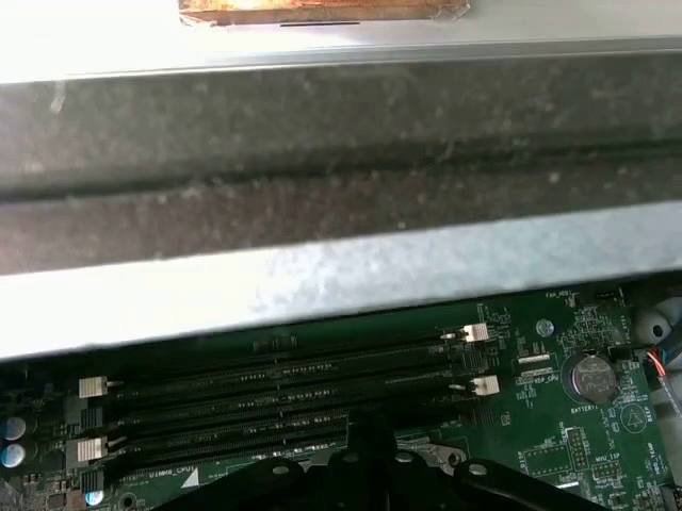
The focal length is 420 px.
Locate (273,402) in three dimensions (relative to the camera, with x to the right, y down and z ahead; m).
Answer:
(-0.026, 0.056, 0.166)

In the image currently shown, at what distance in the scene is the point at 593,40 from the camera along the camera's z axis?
0.25 meters

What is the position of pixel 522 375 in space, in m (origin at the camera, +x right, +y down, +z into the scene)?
(0.079, 0.050, 0.183)

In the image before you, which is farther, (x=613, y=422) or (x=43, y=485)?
(x=613, y=422)

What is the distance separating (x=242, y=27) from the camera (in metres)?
0.22

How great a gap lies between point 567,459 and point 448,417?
0.183ft

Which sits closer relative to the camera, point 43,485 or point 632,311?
point 43,485

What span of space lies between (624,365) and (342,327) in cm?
13.0

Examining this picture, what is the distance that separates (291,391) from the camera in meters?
0.17

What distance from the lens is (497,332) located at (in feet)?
0.61

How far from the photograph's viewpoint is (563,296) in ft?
0.63

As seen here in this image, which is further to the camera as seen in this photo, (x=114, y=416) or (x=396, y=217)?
(x=114, y=416)

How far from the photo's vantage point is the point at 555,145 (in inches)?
1.28

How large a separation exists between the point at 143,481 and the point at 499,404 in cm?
14.5

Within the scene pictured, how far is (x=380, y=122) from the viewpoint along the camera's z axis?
1.20 inches

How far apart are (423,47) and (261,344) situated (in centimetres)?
18.4

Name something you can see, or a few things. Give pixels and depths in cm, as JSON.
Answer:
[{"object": "grey metal case wall", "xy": [319, 277], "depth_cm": 2.9}]

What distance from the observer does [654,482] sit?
179 mm
